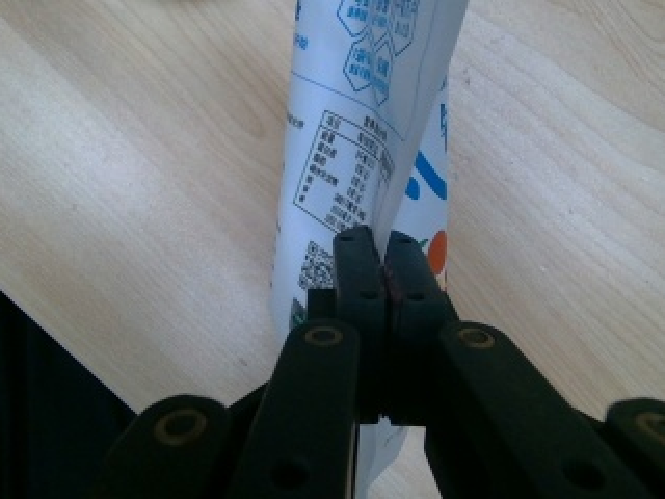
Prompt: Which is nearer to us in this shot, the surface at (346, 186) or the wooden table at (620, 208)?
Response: The surface at (346, 186) is nearer the lens.

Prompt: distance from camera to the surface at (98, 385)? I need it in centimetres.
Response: Around 24.5 centimetres.

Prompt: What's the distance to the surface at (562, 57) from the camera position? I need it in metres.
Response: That's 0.195 metres.

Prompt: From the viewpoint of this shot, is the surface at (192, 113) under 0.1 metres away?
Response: no

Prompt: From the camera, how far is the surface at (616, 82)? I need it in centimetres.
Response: About 19.6 centimetres from the camera.

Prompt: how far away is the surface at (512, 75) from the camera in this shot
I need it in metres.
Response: I'd estimate 0.196 metres.

